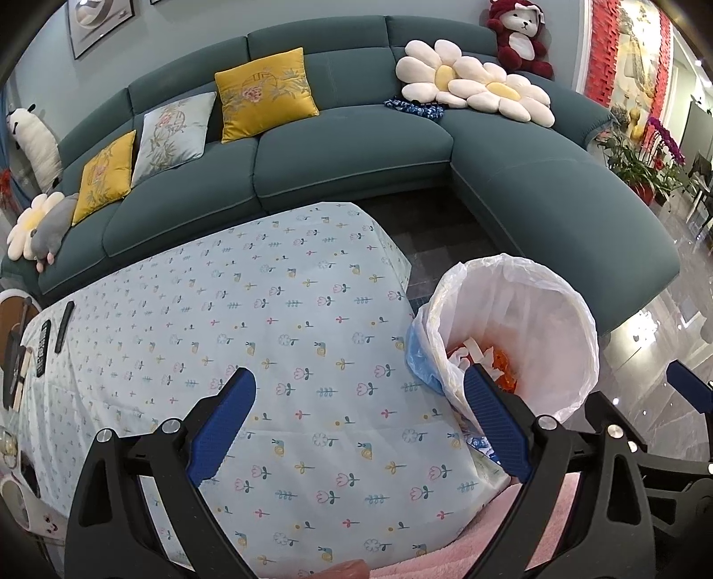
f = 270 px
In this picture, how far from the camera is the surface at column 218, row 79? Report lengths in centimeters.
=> Around 85.8cm.
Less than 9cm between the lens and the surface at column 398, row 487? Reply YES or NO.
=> NO
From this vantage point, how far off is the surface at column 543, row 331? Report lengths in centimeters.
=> The surface at column 543, row 331 sits about 37.8cm away.
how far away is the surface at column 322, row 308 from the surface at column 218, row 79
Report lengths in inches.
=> Best guess: 49.3in.
